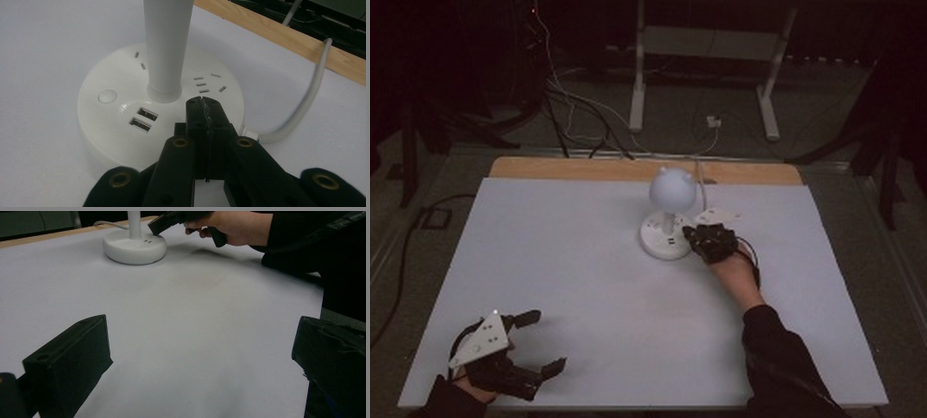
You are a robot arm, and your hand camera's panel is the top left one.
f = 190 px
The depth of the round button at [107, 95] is 13cm.
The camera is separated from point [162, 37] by 9cm.
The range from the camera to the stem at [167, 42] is 9cm.
